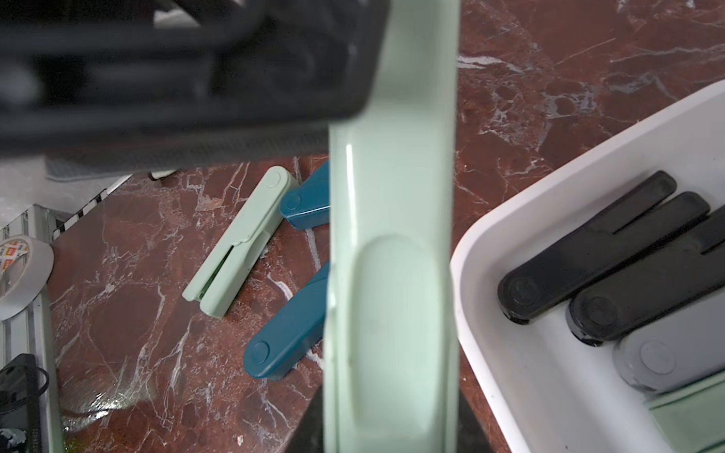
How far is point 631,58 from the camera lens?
29.3 cm

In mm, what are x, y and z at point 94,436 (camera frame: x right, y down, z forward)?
(-235, 171, 337)

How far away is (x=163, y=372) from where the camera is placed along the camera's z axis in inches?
13.27

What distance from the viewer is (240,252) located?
1.087ft

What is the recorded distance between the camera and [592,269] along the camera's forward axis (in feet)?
0.708

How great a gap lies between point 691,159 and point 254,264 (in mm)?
360

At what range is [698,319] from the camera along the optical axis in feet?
0.620

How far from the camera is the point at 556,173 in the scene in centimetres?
20.4

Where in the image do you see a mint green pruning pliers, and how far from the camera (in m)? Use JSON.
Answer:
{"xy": [392, 210], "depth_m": 0.057}

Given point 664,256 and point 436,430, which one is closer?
point 436,430

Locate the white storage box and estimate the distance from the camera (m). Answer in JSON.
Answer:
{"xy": [490, 233], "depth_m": 0.211}

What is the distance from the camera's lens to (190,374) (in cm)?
32.7

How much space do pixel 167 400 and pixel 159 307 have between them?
86mm

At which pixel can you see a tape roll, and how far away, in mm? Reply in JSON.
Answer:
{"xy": [2, 277], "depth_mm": 441}

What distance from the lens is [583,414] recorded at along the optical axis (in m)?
0.215

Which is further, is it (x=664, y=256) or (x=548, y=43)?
(x=548, y=43)

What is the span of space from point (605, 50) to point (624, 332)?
249 millimetres

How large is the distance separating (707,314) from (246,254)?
13.18 inches

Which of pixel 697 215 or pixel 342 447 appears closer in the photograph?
pixel 342 447

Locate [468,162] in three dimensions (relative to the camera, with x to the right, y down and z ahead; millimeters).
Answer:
(98, -55, 311)
